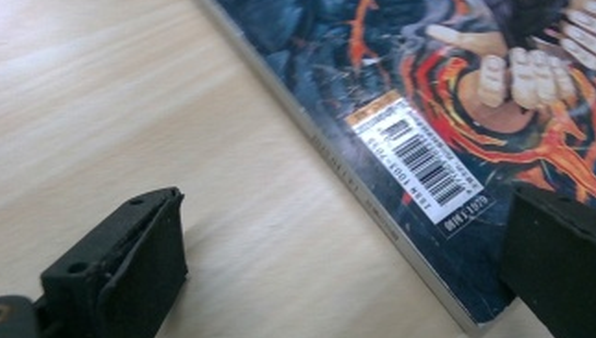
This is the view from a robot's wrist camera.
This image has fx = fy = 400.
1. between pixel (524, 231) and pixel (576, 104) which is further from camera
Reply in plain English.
Comparing pixel (576, 104) and pixel (524, 231), the more distant object is pixel (576, 104).
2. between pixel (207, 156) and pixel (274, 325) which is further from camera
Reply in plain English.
Comparing pixel (274, 325) and pixel (207, 156), the more distant object is pixel (207, 156).
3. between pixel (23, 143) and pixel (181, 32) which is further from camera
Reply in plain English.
Comparing pixel (181, 32) and pixel (23, 143), the more distant object is pixel (181, 32).
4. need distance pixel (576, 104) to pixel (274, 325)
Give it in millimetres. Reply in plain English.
Going straight from pixel (576, 104) to pixel (274, 325) covers 117 mm.
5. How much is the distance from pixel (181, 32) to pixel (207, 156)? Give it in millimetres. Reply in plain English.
Pixel (207, 156) lies at a distance from pixel (181, 32) of about 51 mm.
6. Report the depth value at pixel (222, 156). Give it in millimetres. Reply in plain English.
From the lens, pixel (222, 156) is about 119 mm away.
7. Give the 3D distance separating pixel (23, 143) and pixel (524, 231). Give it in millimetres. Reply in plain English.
A string stretched from pixel (23, 143) to pixel (524, 231) would measure 133 mm.
